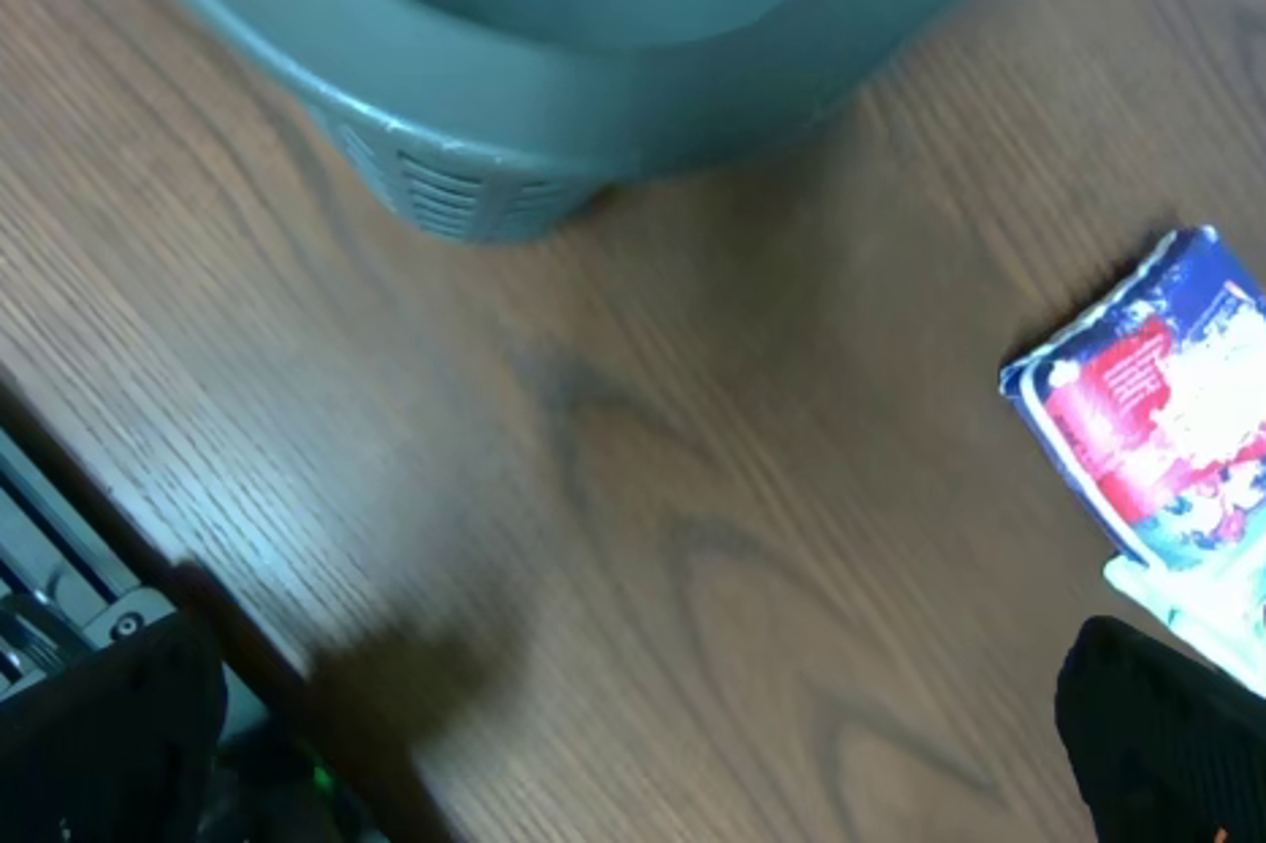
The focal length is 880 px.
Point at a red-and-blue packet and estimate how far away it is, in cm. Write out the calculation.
Pixel: (1180, 399)
Edge pixels: (1099, 305), (1259, 503)
Apparent size = sqrt((1259 - 1099)^2 + (503 - 305)^2) = 255 px
Real size ≈ 11.5 cm
Depth = focal length * real size / apparent size = 880 * 11.5 / 255 = 39.7 cm
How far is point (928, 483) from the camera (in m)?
0.44
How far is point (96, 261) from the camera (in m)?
0.36
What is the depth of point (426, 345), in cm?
39.1
